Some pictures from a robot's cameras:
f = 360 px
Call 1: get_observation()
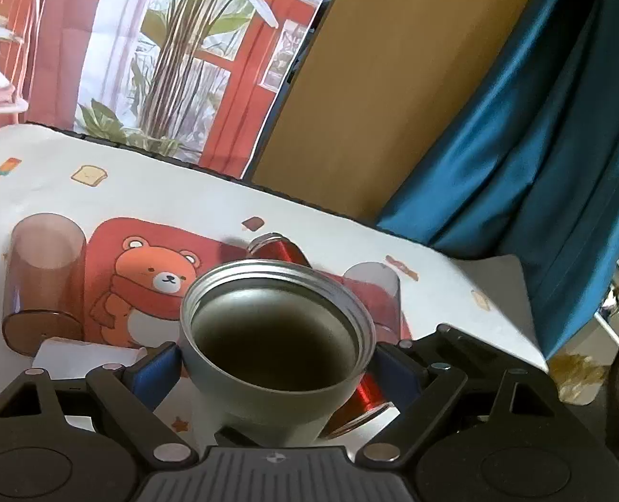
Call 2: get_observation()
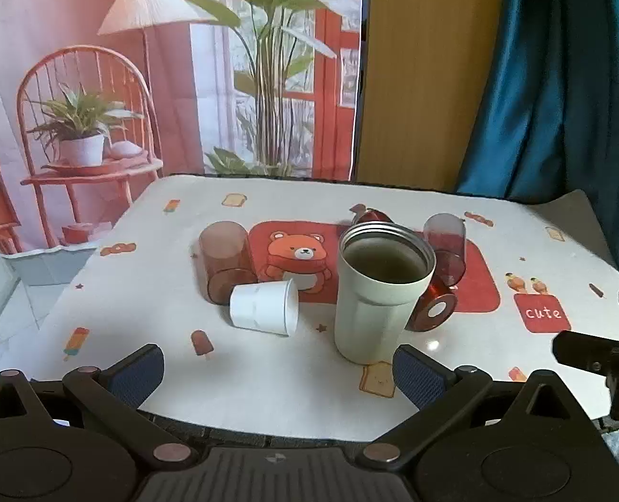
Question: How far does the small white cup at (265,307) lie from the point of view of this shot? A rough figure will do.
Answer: 370 millimetres.

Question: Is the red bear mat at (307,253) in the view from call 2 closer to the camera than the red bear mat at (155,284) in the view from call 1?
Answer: No.

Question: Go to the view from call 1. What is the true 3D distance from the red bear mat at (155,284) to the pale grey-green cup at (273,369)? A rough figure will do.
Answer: 190 millimetres.

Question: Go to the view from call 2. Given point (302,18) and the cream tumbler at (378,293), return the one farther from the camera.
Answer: Point (302,18).

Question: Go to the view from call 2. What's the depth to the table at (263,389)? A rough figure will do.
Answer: 343 millimetres.

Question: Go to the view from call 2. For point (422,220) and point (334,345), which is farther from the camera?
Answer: Point (422,220).

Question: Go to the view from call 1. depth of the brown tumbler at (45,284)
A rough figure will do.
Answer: 185 millimetres.

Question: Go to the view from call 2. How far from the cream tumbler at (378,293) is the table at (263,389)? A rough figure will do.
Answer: 157 millimetres.

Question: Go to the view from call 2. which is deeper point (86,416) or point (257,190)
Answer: Point (257,190).

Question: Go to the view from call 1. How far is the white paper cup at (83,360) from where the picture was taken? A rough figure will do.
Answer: 169 millimetres.

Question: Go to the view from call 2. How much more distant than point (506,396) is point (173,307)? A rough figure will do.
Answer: 336 millimetres.

